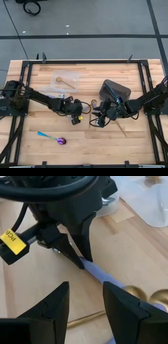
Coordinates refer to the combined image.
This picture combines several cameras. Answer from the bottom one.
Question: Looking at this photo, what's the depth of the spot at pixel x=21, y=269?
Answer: 10.4 in

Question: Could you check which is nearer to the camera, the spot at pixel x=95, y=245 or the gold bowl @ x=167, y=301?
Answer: the gold bowl @ x=167, y=301

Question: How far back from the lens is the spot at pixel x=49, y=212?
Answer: 6.9 in

